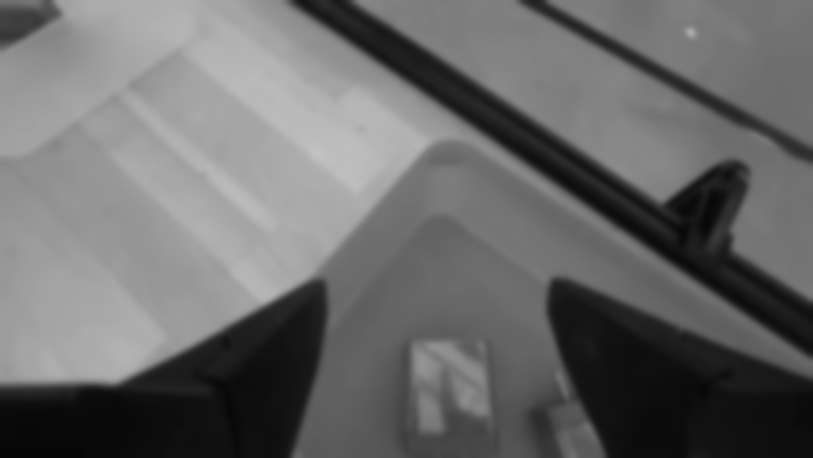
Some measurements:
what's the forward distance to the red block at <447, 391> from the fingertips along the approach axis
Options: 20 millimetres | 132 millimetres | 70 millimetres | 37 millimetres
70 millimetres
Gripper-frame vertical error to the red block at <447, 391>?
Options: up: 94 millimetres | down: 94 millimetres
down: 94 millimetres
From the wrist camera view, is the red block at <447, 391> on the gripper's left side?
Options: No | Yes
No
